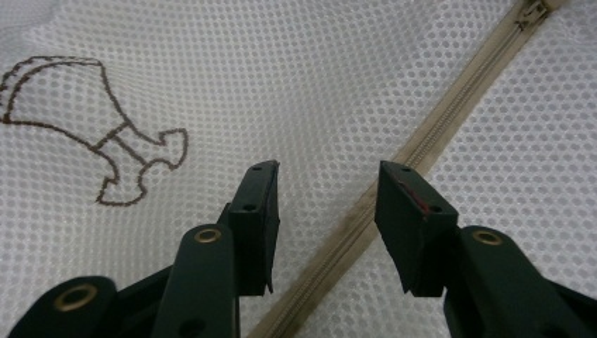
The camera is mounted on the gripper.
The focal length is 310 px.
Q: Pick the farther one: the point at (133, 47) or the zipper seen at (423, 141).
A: The point at (133, 47).
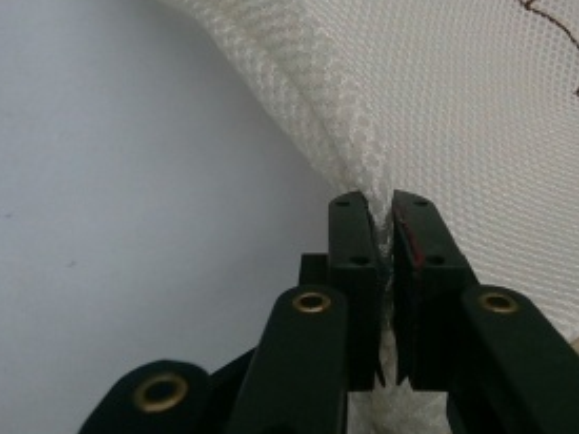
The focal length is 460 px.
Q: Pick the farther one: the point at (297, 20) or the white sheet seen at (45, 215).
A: The white sheet seen at (45, 215).
